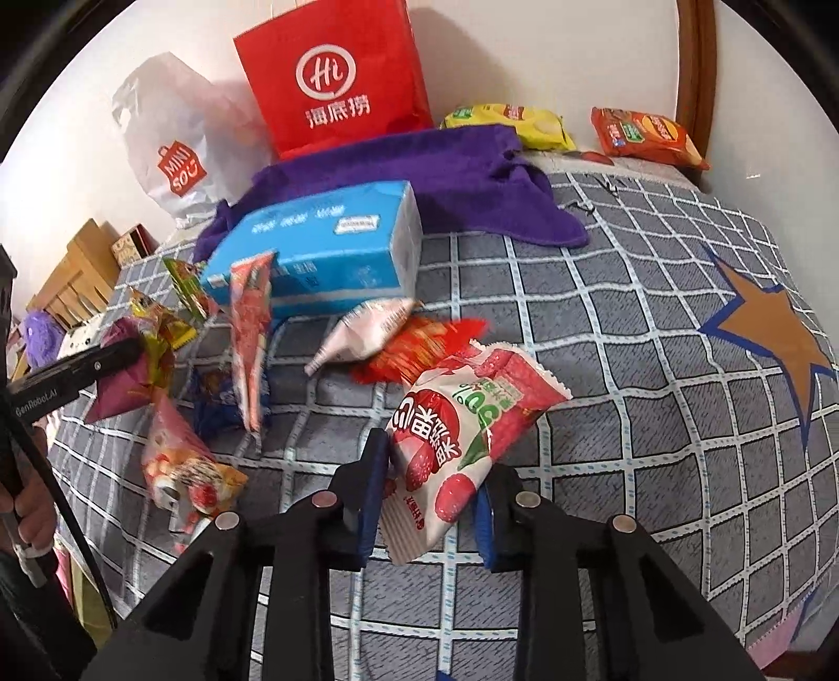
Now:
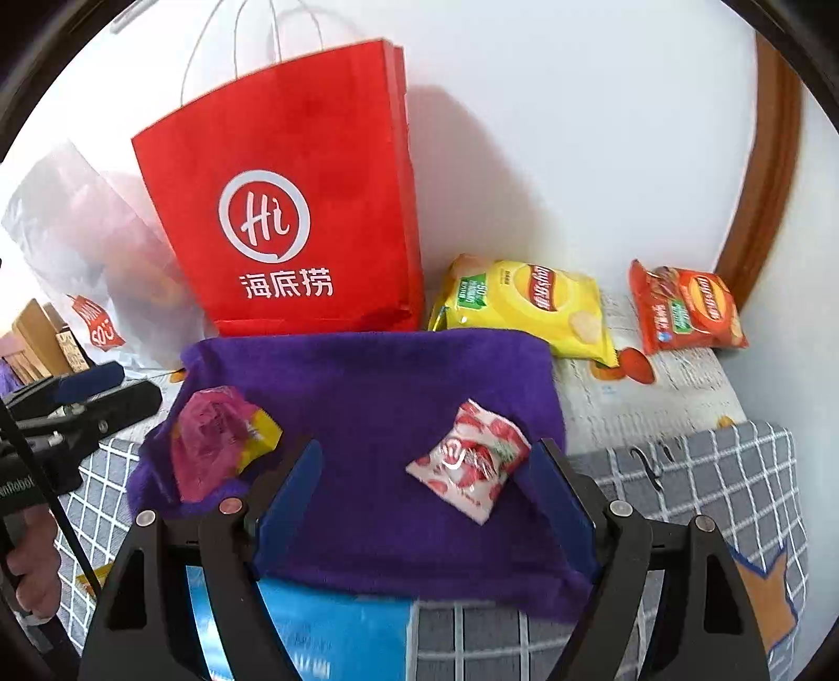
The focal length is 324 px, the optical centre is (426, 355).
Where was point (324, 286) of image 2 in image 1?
[364, 107]
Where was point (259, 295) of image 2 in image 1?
[318, 123]
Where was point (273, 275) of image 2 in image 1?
[330, 106]
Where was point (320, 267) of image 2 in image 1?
[362, 95]
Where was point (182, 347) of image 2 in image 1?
[252, 174]
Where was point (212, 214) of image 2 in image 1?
[291, 75]
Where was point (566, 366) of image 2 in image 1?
[537, 153]
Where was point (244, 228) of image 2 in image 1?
[312, 80]
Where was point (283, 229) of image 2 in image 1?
[339, 76]
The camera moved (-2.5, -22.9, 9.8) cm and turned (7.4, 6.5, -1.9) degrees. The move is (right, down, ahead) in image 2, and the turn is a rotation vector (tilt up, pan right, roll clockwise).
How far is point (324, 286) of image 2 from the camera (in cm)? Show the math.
Match in image 1: (364, 107)
Lens distortion: too large to triangulate
Depth ≈ 25.9 cm
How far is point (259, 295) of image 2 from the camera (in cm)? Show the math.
Match in image 1: (318, 123)
Lens distortion: too large to triangulate
Depth ≈ 27.1 cm
